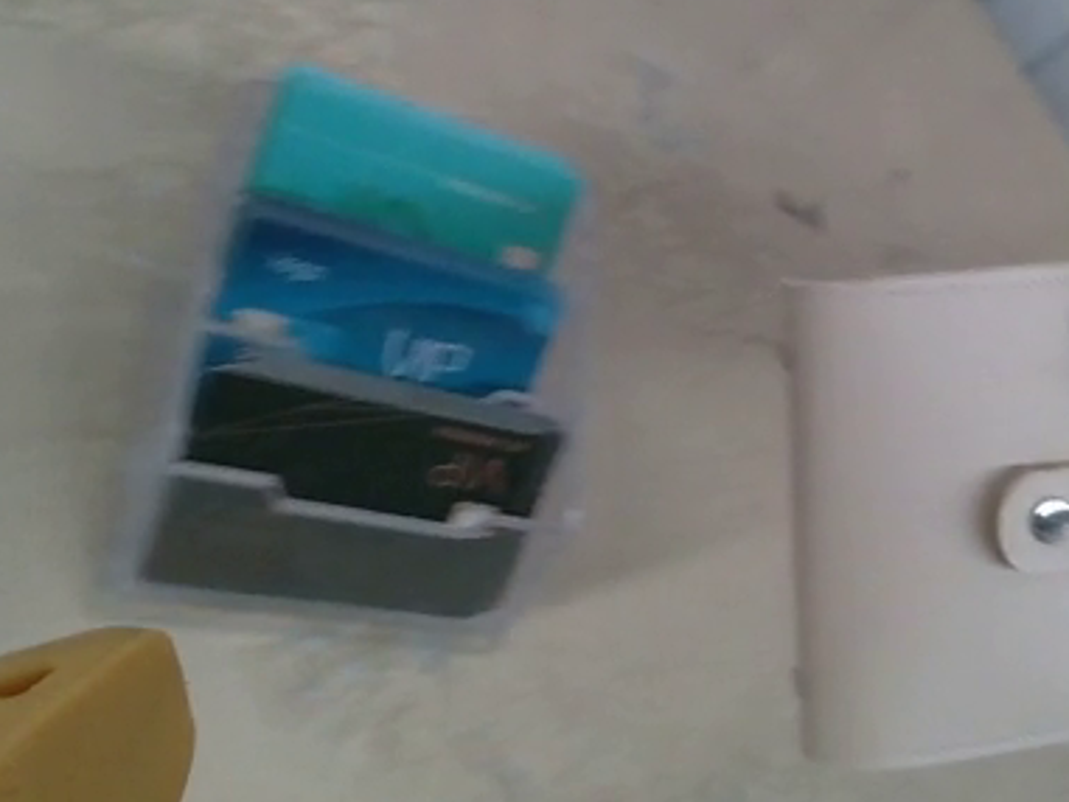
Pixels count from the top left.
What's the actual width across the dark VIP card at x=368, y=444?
Looks like 0.032 metres.
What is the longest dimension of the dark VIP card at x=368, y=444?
0.089 metres.
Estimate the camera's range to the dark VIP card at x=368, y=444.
0.263 metres, roughly.
